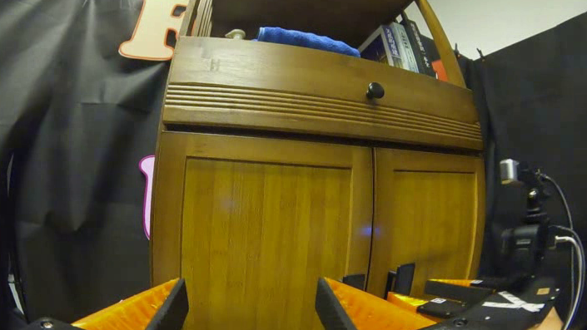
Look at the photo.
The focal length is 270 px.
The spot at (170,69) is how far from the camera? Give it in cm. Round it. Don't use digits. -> Twenty-nine centimetres
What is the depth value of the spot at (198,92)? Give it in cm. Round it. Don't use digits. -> Twenty-nine centimetres
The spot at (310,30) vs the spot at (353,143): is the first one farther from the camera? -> Yes
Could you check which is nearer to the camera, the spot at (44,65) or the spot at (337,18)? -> The spot at (44,65)
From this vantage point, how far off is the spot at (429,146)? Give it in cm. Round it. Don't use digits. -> Thirty-eight centimetres
